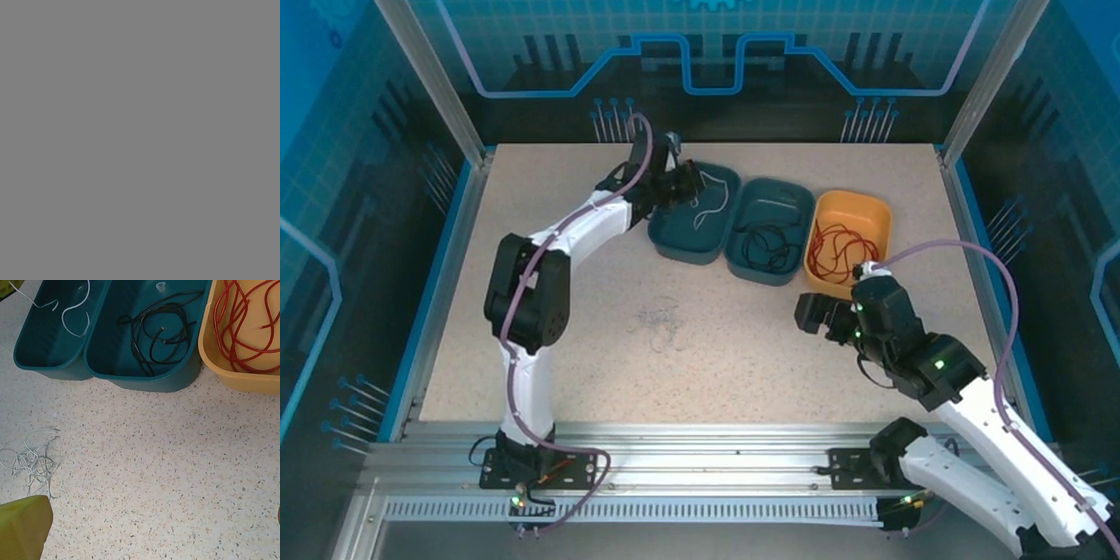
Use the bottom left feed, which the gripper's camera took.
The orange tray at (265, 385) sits 18.5 cm from the gripper's fingertips.
